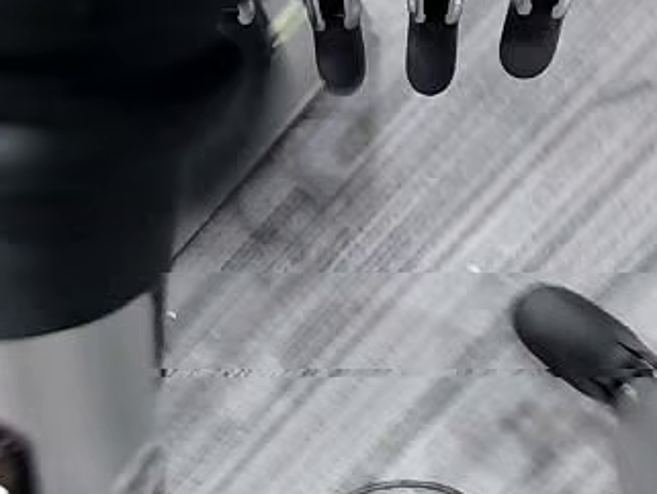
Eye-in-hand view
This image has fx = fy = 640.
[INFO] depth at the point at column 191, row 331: 25.8 in
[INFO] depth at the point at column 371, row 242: 23.8 in
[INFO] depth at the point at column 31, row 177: 2.2 in
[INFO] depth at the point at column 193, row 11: 2.4 in
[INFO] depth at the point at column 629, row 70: 21.9 in
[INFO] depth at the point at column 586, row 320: 20.4 in
